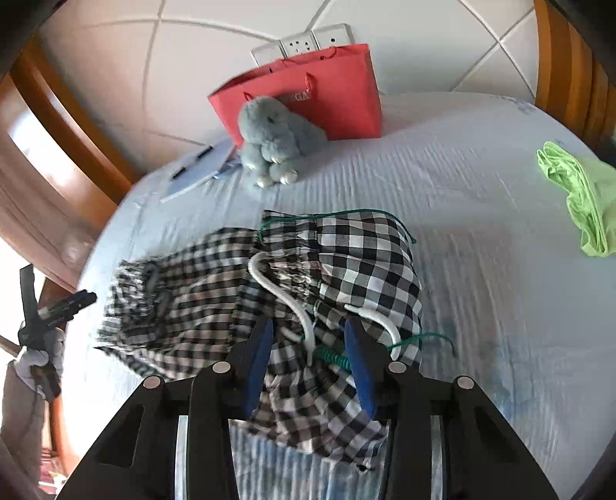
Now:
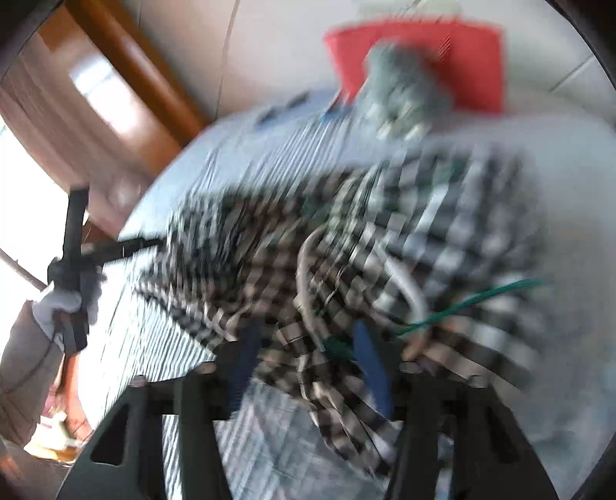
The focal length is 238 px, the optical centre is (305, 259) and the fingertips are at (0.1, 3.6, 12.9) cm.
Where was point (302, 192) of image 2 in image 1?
[203, 254]
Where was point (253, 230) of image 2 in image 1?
[167, 290]
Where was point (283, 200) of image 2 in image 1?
[188, 260]
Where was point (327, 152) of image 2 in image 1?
[221, 211]
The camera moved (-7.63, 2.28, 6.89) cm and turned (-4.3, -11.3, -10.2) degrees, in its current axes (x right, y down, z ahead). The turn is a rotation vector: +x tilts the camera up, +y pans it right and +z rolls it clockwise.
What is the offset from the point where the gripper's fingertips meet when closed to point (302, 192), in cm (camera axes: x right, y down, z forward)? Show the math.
In image 1: (203, 254)
Lens distortion: too large to triangulate
Depth ≈ 27.0 cm
Right of the camera ≈ -0.4 cm
Down from the camera ≈ -7.9 cm
From the fingertips = (right, down, depth) - fingertips = (-0.4, -7.9, 27.0) - (0.1, 3.6, 12.9) = (-0.5, -11.5, 14.1) cm
If I closed now, would that point be between the fingertips? no
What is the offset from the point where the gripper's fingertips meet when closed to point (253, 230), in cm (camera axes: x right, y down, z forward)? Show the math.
In image 1: (167, 290)
Lens distortion: too large to triangulate
Depth ≈ 26.6 cm
Right of the camera = (x - centre x) × depth / focal length = (253 - 305) × 26.6 / 238 = -5.8 cm
Down from the camera = (y - centre y) × depth / focal length = (230 - 259) × 26.6 / 238 = -3.2 cm
From the fingertips = (right, down, depth) - fingertips = (-5.8, -3.2, 26.6) - (0.1, 3.6, 12.9) = (-5.9, -6.8, 13.7) cm
If I closed now, would that point be between the fingertips? no
